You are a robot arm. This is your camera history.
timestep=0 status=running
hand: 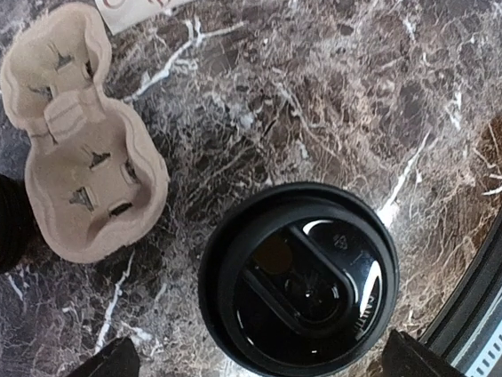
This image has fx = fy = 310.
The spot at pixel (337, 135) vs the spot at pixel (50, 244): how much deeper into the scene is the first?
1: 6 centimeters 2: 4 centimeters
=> 1
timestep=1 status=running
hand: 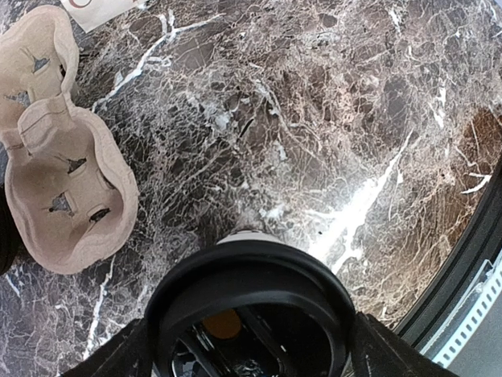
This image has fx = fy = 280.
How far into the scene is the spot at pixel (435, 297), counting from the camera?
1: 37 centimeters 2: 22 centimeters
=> 2
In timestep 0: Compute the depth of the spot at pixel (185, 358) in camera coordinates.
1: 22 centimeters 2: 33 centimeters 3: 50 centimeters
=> 1
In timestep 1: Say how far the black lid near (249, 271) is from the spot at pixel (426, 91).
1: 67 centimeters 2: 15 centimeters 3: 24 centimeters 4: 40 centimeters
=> 3
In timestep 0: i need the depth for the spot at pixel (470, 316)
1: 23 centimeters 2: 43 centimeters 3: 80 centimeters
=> 1
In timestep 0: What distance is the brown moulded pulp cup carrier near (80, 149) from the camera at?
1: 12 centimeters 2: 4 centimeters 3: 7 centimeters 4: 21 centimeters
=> 4
